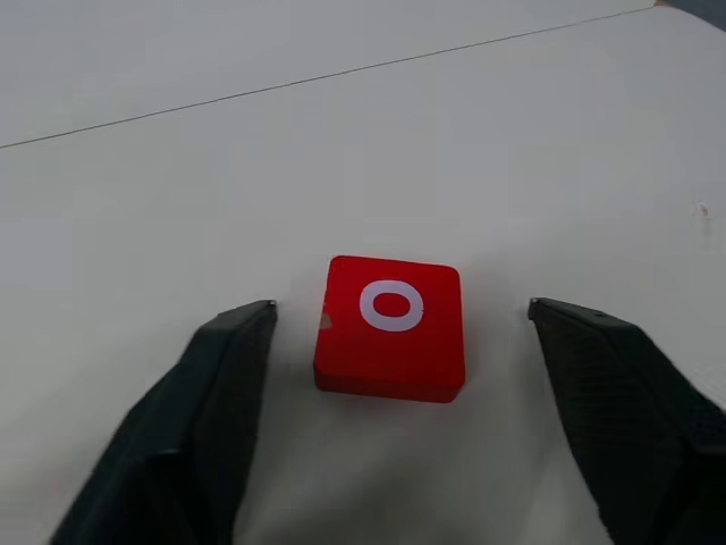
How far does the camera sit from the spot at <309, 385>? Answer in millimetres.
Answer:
Depth: 96 mm.
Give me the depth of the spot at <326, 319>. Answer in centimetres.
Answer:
I'd estimate 9.4 cm.
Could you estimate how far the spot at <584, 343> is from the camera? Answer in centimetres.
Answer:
I'd estimate 7.8 cm.
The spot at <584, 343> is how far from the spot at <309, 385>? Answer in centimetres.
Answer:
About 5.5 cm.
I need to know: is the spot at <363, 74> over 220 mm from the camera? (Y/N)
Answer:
N
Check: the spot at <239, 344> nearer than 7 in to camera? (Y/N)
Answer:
Y
